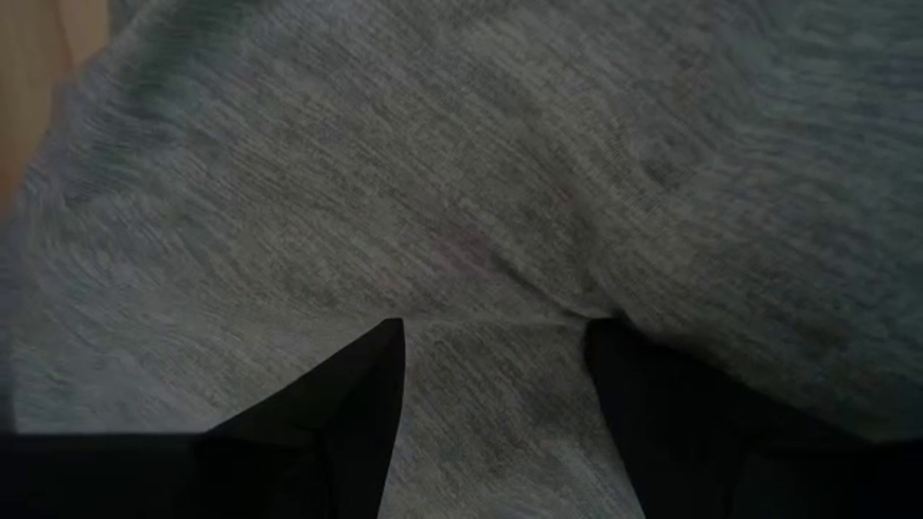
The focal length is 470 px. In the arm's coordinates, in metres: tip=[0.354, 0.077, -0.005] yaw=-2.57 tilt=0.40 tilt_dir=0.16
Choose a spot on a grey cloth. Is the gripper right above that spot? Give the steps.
Grey cloth: pixel (492, 170)
Spot straight below the gripper: (508, 344)
Error right in the image ≈ -0.003 m
Error up in the image ≈ 0.040 m
Image right, in the arm's axes = (cos(yaw), sin(yaw)) = (cos(-2.57), sin(-2.57)) = (-0.841, -0.541)
Image up, in the arm's axes = (-sin(yaw), cos(yaw)) = (0.541, -0.841)
Move = error right × image right + error up × image up = -0.003 × (-0.841, -0.541) + 0.040 × (0.541, -0.841) = (0.024, -0.032) m
New position = tip + move = (0.354, 0.077) + (0.024, -0.032) = (0.378, 0.045) m
Distance to move = √(0.024² + (-0.032)²) = 0.040 m
Lined up (within 0.02 m)? 0.040 ≥ 0.02, so no
